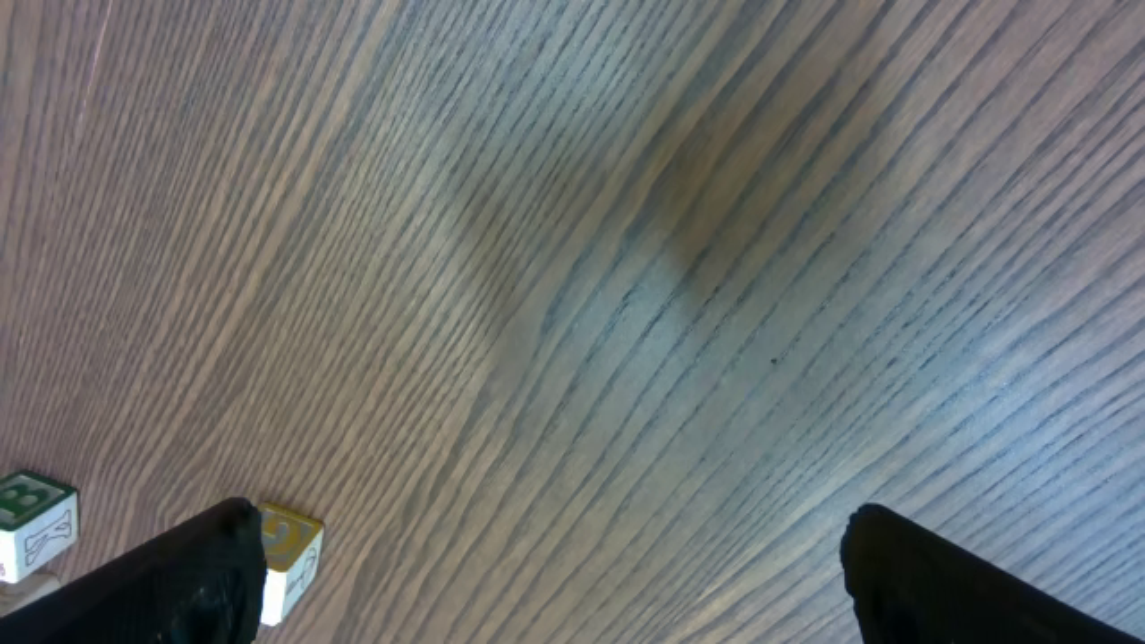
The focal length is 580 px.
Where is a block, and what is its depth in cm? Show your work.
Position in the image: (38, 499)
Edge pixels: (39, 476), (39, 566)
Span in pixels = 566 - 476 = 90 px
Real span: about 3.9 cm
Depth = focal length * real span / span in pixels = 580 * 3.9 / 90 = 25.1 cm
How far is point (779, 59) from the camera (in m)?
0.163
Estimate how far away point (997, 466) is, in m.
0.194
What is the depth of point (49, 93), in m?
0.202
